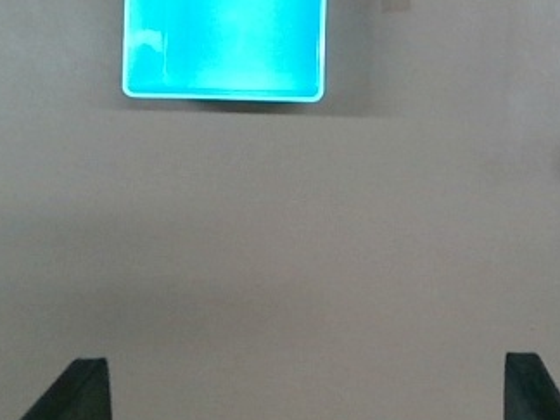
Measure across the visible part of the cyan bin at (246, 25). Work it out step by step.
Physical size ≈ 15.7 cm
Edge pixels: (124, 22), (323, 27)
Size in the image = √((323 - 124)² + (27 - 22)²) = 199 px
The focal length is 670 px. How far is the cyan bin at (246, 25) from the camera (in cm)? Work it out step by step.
Depth = focal length × physical size / size in the image = 670 × 15.7 / 199 = 52.9 cm
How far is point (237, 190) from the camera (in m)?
0.552
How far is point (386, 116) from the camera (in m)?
0.549
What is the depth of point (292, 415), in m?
0.556
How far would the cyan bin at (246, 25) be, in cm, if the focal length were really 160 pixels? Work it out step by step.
Depth = focal length × physical size / size in the image = 160 × 15.7 / 199 = 12.6 cm
